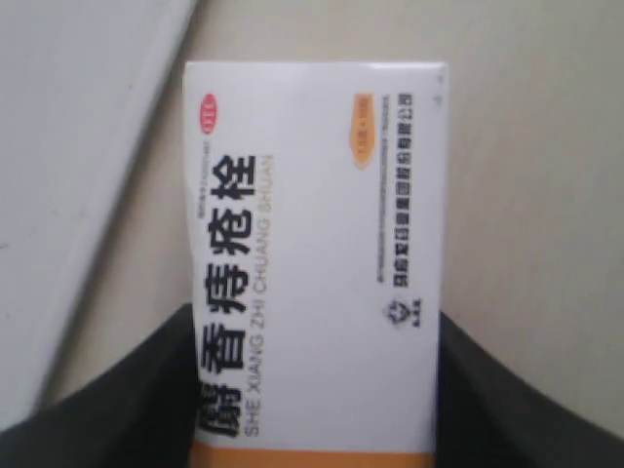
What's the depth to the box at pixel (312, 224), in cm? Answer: 8.7cm
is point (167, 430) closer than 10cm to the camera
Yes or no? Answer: yes
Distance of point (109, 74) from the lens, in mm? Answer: 143mm
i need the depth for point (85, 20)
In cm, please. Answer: 14.5cm
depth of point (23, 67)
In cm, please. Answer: 14.8cm
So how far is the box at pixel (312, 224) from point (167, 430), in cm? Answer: 4.0cm
